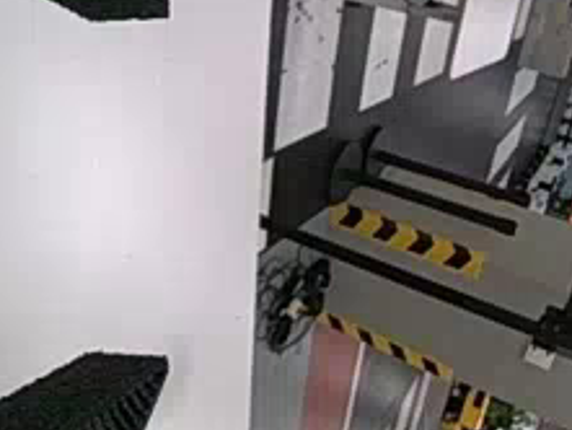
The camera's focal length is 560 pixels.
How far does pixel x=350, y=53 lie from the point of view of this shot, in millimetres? 2438
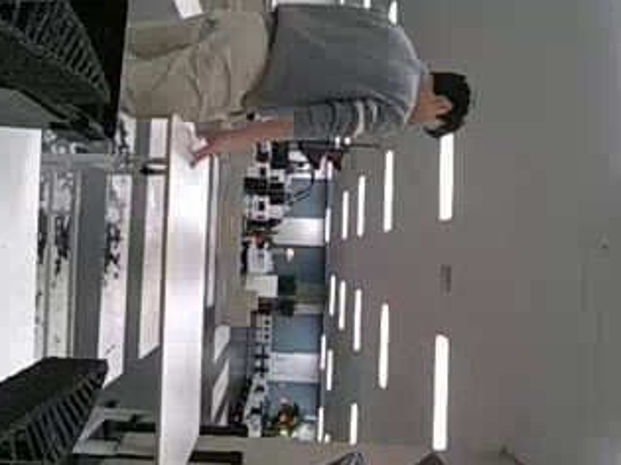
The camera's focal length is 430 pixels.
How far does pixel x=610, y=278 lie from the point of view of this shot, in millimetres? 2278
